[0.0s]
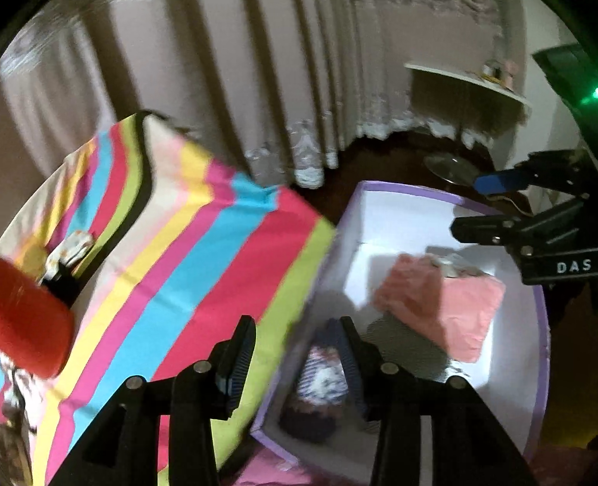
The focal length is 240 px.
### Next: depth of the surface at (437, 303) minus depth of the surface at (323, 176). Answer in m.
Something like -0.949 metres.

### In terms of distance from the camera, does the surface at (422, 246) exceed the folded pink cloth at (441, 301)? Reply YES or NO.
YES

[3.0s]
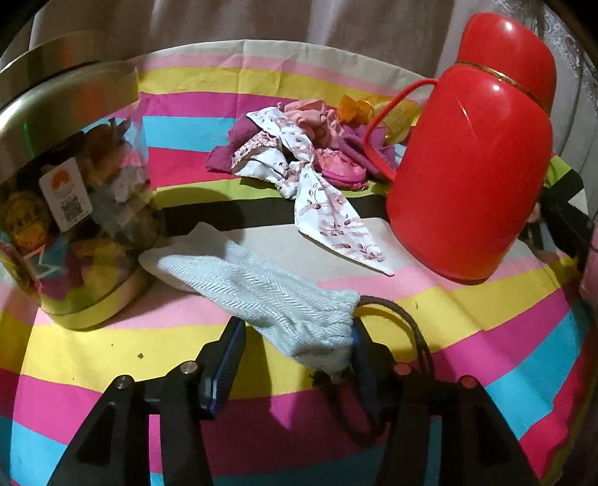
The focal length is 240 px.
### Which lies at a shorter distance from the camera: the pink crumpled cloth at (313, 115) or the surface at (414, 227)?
It's the surface at (414, 227).

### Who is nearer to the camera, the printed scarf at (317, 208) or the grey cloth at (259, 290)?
The grey cloth is the nearer one.

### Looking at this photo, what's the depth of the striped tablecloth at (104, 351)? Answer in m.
Roughly 0.098 metres from the viewpoint.

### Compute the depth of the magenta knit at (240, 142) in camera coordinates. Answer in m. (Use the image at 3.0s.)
Close to 0.254 metres.

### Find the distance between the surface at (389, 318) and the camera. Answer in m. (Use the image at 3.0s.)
The surface at (389, 318) sits about 0.145 metres away.

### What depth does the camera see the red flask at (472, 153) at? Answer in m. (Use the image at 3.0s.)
The camera is 0.120 metres from the red flask at (472, 153).

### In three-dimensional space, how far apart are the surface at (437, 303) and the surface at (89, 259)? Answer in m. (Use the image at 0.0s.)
Around 0.553 metres.

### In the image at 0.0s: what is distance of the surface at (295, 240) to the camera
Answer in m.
The surface at (295, 240) sits about 0.268 metres away.

